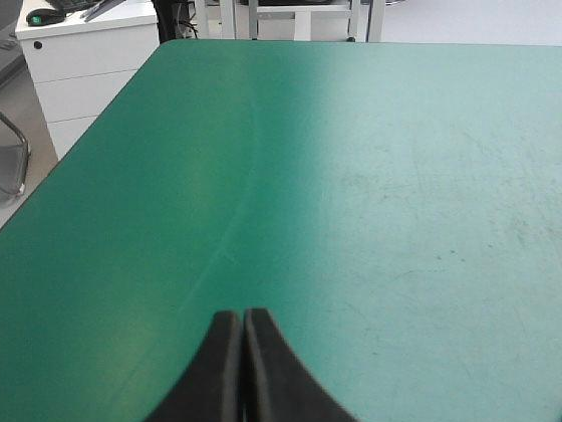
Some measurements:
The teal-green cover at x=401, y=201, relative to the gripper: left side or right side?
Right.
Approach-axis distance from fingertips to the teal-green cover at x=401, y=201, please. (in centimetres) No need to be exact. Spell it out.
Thirty-one centimetres.
